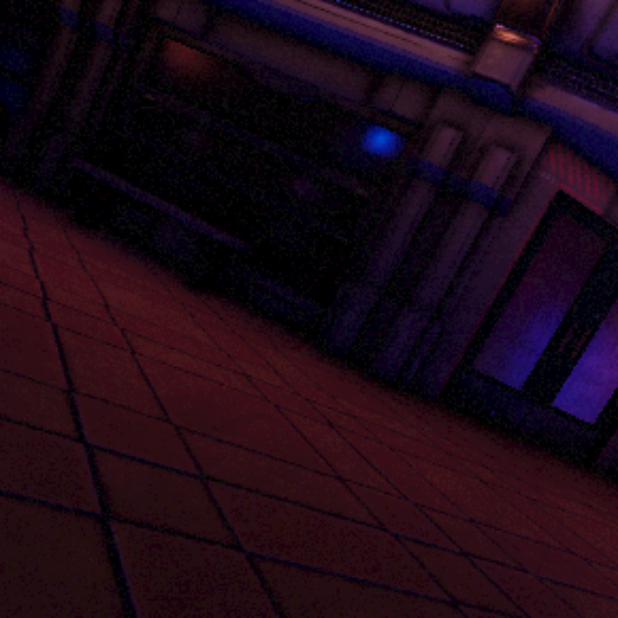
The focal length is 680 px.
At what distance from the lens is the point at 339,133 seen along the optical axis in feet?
27.1

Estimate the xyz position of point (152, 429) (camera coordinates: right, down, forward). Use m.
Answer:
(-0.61, 0.47, 2.53)

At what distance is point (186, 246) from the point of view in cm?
829

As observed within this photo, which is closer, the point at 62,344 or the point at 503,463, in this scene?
the point at 62,344

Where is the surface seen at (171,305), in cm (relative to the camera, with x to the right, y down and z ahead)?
(-113, 0, 543)

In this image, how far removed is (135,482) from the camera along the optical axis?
2008mm

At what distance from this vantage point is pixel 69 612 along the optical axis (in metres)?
1.28

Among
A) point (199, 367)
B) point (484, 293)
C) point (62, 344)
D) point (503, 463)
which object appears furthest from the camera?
point (484, 293)

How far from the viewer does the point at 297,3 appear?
7.48 meters

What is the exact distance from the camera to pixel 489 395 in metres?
8.21

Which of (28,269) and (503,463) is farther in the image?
(503,463)

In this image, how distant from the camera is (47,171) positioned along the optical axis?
8.62 m

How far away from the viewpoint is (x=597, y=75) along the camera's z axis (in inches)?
270

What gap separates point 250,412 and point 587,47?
5.04m

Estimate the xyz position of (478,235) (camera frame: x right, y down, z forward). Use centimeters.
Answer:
(170, -71, 745)

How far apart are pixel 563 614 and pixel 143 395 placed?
1987mm

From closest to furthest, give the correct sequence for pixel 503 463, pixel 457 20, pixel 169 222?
pixel 503 463
pixel 457 20
pixel 169 222

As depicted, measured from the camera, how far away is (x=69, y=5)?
866 cm

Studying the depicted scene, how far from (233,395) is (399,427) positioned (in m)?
1.94

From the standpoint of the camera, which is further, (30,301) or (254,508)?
(30,301)

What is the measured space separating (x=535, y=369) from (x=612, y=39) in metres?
3.56

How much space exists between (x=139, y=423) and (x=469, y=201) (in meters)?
5.57

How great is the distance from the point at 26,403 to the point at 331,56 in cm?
690
